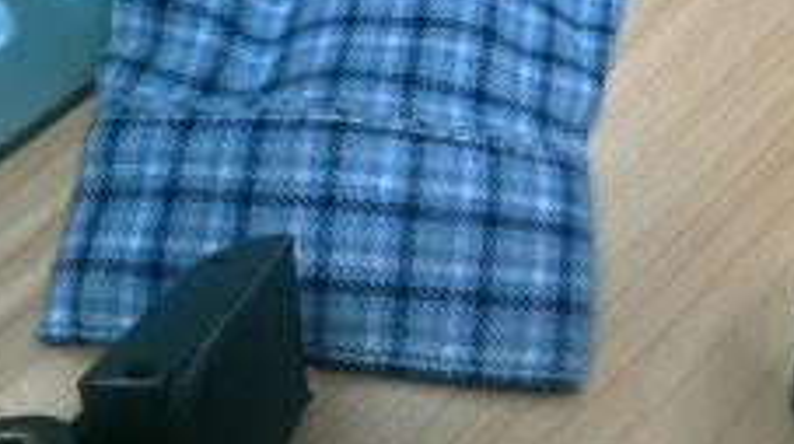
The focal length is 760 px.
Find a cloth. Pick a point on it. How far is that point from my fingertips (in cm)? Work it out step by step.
Where the fingertips would meet: pixel (554, 337), depth ≈ 11.4 cm
Cloth: pixel (351, 68), depth ≈ 11.5 cm
Forward = object depth - fingertip depth = 11.5 - 11.4 = 0.1 cm
Right of the fingertips ≈ -3.0 cm
Down from the fingertips ≈ -4.1 cm
Distance = √(forward² + right² + down²) = √(0.1² + (-3.0)² + (-4.1)²) = 5.1 cm
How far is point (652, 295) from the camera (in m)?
0.111
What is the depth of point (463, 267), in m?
0.104
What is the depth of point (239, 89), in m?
0.119
